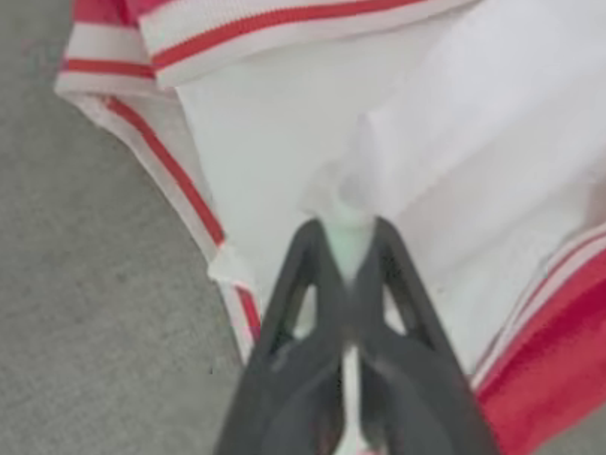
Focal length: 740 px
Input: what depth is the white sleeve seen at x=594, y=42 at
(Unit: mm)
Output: 178 millimetres
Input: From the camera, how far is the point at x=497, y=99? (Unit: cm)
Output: 17.1 centimetres
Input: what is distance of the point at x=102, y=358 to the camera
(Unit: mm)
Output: 212 millimetres
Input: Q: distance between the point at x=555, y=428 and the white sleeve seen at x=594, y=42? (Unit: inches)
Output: 4.6 inches
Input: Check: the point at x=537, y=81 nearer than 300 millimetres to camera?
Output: yes
